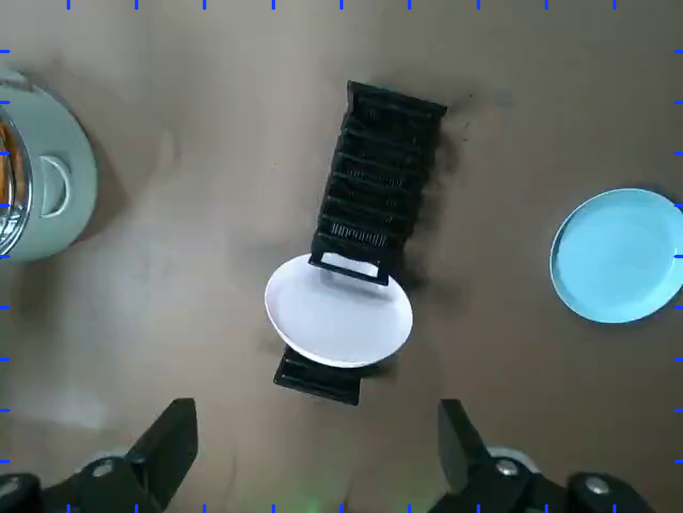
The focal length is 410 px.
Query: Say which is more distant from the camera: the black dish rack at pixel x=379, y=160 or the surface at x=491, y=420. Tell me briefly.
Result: It would be the surface at x=491, y=420.
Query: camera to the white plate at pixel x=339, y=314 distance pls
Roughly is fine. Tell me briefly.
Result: Approximately 530 mm.
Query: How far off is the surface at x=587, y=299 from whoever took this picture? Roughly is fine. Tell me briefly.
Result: Roughly 581 mm.
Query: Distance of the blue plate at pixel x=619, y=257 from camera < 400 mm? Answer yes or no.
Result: No.
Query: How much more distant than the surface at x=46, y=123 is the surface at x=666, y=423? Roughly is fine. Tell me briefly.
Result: By about 108 mm.
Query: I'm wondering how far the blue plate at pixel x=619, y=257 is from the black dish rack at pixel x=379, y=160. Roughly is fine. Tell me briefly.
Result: Roughly 359 mm.
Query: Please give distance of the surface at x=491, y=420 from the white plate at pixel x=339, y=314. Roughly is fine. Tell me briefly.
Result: Somewhere around 311 mm.
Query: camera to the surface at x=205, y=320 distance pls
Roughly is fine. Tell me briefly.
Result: 632 mm from the camera.
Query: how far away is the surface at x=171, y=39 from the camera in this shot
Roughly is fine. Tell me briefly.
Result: Approximately 552 mm.
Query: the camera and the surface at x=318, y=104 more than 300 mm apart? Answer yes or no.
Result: Yes.
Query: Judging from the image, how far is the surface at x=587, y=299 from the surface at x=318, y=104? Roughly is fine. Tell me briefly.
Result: Close to 464 mm.
